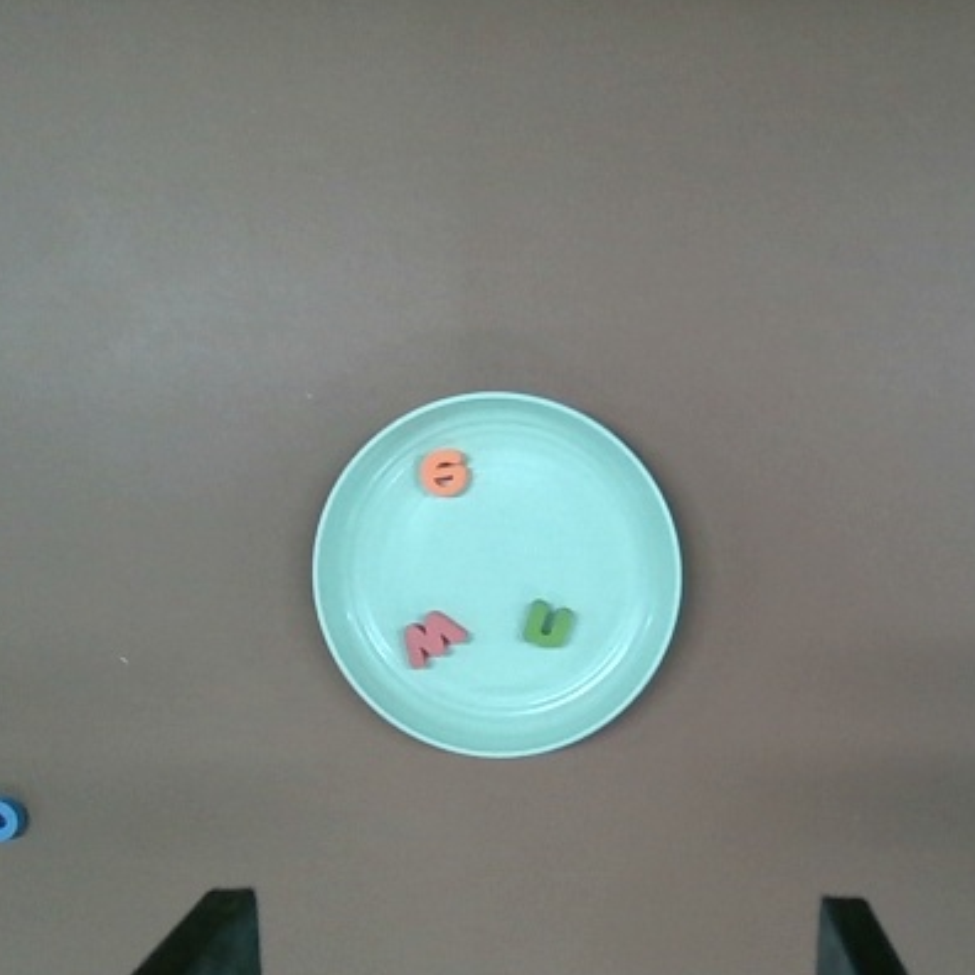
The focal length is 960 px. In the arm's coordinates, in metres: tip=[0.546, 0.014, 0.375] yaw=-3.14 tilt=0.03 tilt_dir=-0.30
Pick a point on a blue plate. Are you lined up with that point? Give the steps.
Blue plate: pixel (562, 523)
Going straight down, the gripper lands at: (600, 606)
Error right in the image ~ -0.020 m
Error up in the image ~ 0.047 m
Image right, in the arm's axes = (cos(yaw), sin(yaw)) = (cos(-3.14), sin(-3.14)) = (-1.000, -0.002)
Image up, in the arm's axes = (-sin(yaw), cos(yaw)) = (0.002, -1.000)
Move = error right * image right + error up * image up = -0.020 * (-1.000, -0.002) + 0.047 * (0.002, -1.000) = (0.020, -0.047) m
New position = tip + move = (0.546, 0.014) + (0.020, -0.047) = (0.566, -0.033) m
Distance to move = sqrt(0.020**2 + (-0.047)**2) = 0.051 m
Lined up (within 0.02 m)? 0.051 >= 0.02, so no
